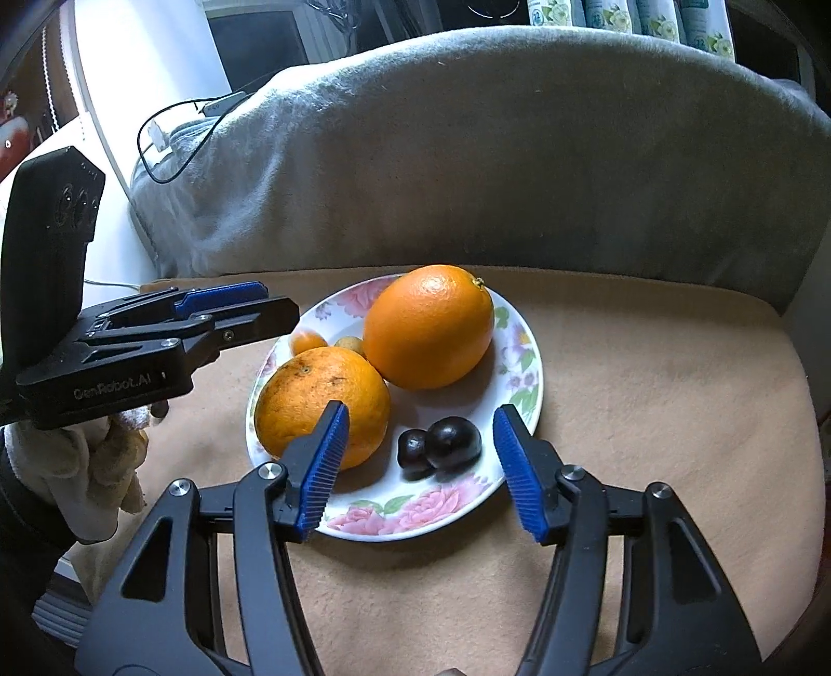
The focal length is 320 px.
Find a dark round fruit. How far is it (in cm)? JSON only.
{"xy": [451, 440], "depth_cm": 13.4}
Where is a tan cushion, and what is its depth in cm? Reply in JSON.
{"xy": [682, 386], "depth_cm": 14.4}
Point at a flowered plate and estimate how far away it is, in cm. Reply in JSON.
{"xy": [373, 505], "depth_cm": 13.6}
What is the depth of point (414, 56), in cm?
13.7
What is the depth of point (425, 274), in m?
0.164
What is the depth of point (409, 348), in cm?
15.6
